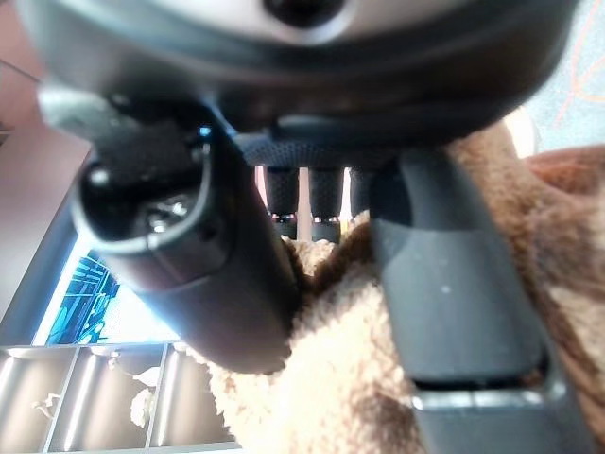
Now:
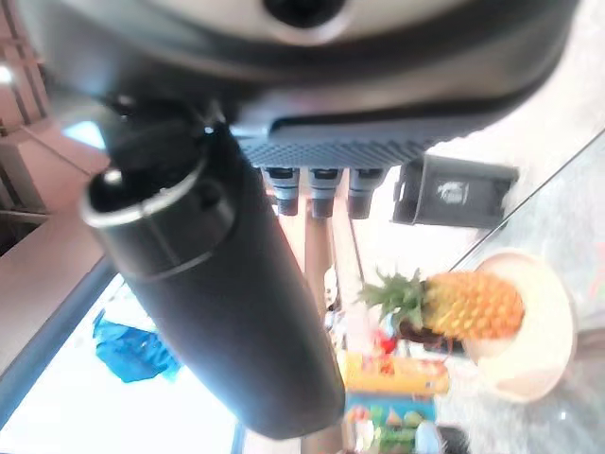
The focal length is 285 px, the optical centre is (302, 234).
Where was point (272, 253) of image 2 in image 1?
on the gripper
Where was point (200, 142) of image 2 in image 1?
on the gripper
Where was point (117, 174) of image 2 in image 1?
on the gripper
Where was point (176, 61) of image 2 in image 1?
on the gripper
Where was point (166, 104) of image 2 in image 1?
on the gripper
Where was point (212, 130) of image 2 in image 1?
on the gripper
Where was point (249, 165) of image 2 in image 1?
on the gripper
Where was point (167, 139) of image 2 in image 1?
on the gripper
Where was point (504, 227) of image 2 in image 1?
hidden
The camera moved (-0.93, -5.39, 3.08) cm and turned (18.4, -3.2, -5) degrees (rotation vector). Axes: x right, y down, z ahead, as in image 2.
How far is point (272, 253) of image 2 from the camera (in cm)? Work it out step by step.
In image 1: it moves with the camera, so can't triangulate
Depth ≈ 6.4 cm
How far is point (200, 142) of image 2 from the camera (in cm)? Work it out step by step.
In image 1: it moves with the camera, so can't triangulate
Depth ≈ 5.1 cm
